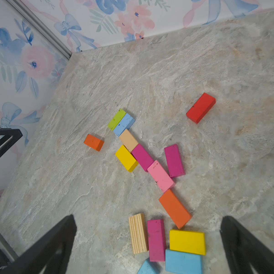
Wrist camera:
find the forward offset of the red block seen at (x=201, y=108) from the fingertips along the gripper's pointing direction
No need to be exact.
27 cm ahead.
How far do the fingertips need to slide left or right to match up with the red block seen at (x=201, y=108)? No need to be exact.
Looks like 11 cm to the right.
